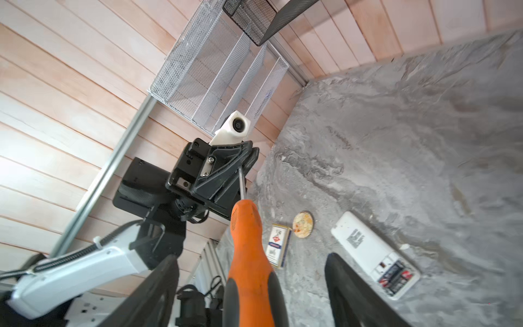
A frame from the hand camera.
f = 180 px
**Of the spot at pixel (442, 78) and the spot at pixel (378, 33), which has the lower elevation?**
The spot at pixel (442, 78).

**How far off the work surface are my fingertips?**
29.2 centimeters.

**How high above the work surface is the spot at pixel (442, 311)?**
0.0 centimeters.

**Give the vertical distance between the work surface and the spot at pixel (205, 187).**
29.2 centimeters.

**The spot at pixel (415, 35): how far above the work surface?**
1.7 centimeters.

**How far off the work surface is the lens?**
35.7 centimeters.

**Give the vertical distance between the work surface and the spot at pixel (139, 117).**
42.3 centimeters.

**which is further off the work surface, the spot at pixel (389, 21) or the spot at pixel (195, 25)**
The spot at pixel (195, 25).

